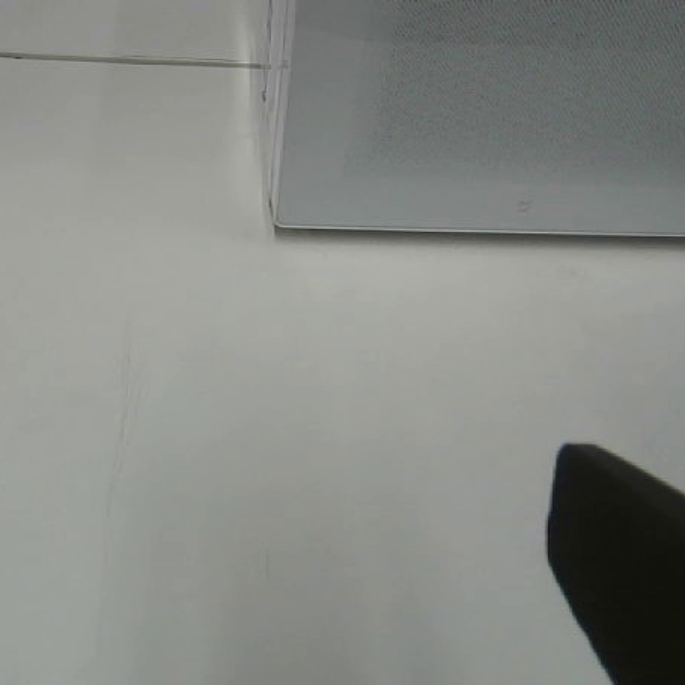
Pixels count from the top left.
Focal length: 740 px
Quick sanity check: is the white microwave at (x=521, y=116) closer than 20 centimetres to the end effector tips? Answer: no
